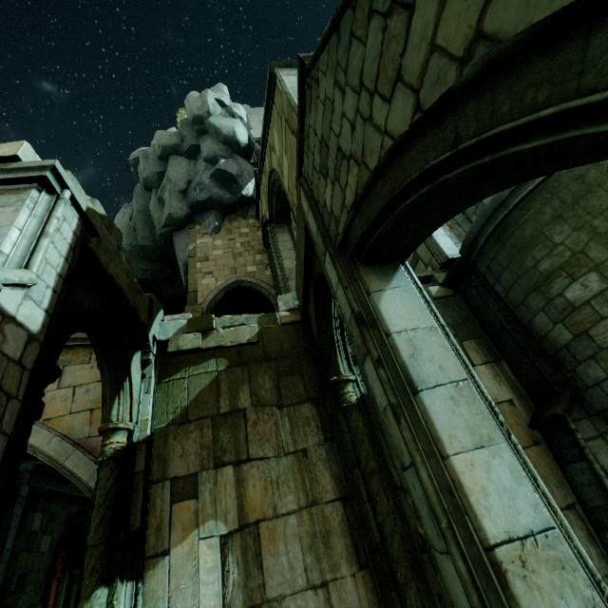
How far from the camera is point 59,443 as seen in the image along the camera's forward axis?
6.15 meters

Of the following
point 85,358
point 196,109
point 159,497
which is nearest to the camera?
point 159,497

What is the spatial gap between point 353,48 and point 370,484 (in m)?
5.38

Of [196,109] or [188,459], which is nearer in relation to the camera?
[188,459]

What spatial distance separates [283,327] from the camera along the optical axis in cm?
711

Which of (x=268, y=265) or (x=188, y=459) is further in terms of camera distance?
(x=268, y=265)

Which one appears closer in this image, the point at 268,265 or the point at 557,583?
the point at 557,583

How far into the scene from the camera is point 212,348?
661 centimetres

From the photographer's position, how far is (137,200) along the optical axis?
21016 mm

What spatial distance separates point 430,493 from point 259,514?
149 inches

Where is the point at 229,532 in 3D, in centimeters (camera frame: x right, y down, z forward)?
(-116, 356, 473)

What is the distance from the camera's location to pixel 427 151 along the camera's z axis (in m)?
1.78

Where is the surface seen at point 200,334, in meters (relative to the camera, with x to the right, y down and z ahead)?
(-2.27, 0.68, 6.68)

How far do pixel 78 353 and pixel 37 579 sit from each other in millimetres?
15092

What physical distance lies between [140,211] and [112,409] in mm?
19037

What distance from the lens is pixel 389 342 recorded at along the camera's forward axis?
2805 millimetres

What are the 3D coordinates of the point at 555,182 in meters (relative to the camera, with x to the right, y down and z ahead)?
(4.84, -2.33, 5.85)

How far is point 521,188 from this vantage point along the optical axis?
20.5ft

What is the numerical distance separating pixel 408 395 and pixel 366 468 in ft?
9.74

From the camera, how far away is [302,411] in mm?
5910

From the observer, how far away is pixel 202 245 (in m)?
16.5

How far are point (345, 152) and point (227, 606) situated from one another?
599 centimetres

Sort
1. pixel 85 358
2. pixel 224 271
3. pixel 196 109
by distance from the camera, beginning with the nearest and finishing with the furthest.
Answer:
pixel 85 358 < pixel 224 271 < pixel 196 109
